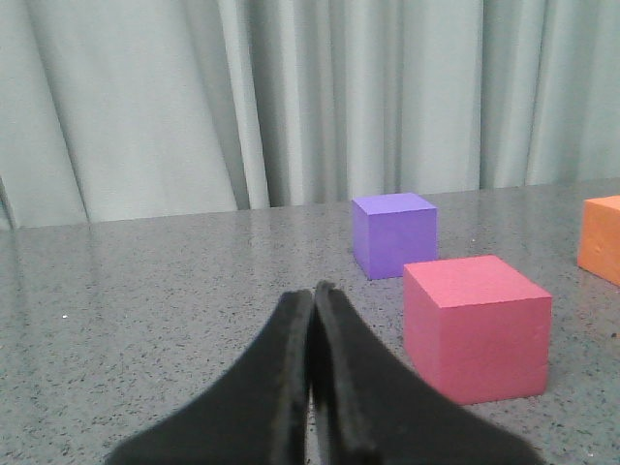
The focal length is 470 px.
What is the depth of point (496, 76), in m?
0.667
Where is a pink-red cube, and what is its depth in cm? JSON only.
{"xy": [477, 326], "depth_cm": 24.1}
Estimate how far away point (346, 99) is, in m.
0.657
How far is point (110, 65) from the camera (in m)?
0.596
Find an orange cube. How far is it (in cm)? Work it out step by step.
Position in the image: (599, 247)
Edge pixels: (598, 198), (598, 275)
Apparent span = 275 − 198 = 77 px
True span ≈ 6.3 cm
Distance = focal length × true span / apparent span = 470 × 6.3 / 77 = 38.5 cm
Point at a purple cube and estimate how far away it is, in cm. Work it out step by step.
Position in the image: (394, 225)
Edge pixels: (354, 237), (437, 234)
Apparent span = √((437 − 354)² + (237 − 234)²) = 83 px
True span ≈ 7.5 cm
Distance = focal length × true span / apparent span = 470 × 7.5 / 83 = 42.5 cm
